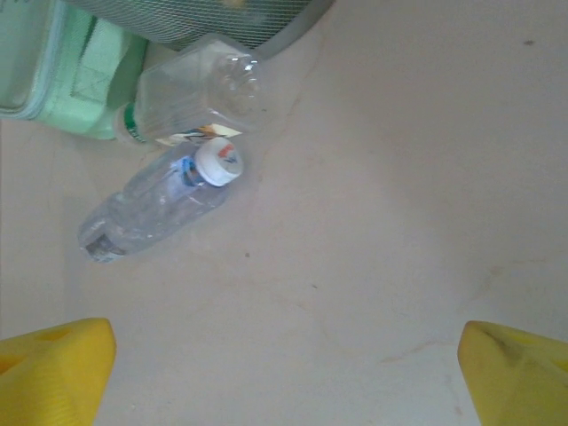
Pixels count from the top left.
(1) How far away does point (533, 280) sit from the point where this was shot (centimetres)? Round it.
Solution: 16
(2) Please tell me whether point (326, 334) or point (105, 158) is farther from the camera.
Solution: point (105, 158)
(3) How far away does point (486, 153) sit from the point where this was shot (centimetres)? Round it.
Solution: 18
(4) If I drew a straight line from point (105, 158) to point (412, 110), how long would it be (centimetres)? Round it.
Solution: 34
